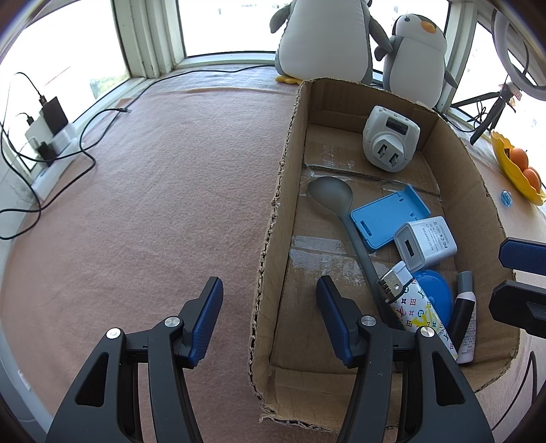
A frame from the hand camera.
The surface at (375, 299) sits 4.7 in from the camera.
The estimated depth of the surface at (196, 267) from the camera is 5.5 in.
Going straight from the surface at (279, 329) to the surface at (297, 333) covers 0.4 in.
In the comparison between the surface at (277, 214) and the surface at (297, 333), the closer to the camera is the surface at (277, 214).
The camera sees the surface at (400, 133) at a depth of 5.6 in.
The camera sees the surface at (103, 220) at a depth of 6.4 in.
